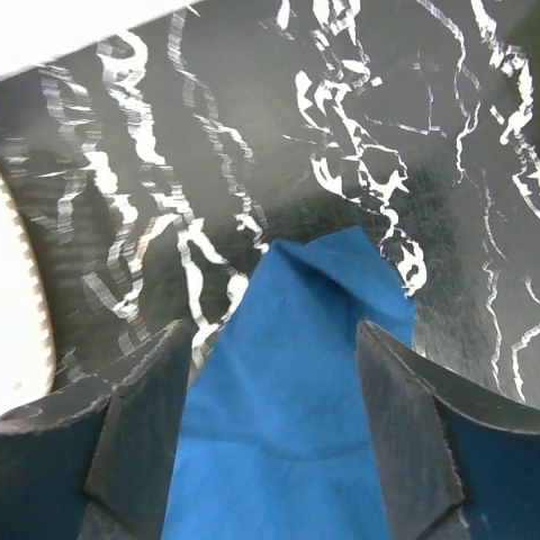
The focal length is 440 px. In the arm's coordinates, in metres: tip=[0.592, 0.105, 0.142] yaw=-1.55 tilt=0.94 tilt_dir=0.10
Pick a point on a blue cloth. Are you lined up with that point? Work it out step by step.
Blue cloth: at (276, 461)
Where the gripper would land, going straight down: (294, 320)
Gap right in the picture ≈ -0.013 m
Gap up in the picture ≈ -0.087 m
Picture right, in the arm's axes = (cos(yaw), sin(yaw)) = (cos(-1.55), sin(-1.55)) = (0.021, -1.000)
Picture up, in the arm's axes = (-sin(yaw), cos(yaw)) = (1.000, 0.021)
Move = gap right · picture right + gap up · picture up = -0.013 · (0.021, -1.000) + (-0.087) · (1.000, 0.021) = (-0.087, 0.011) m
New position = tip + move = (0.592, 0.105) + (-0.087, 0.011) = (0.505, 0.116) m
Distance to move = √((-0.087)² + 0.011²) = 0.088 m
Lined up (within 0.02 m)? 0.088 ≥ 0.02, so no
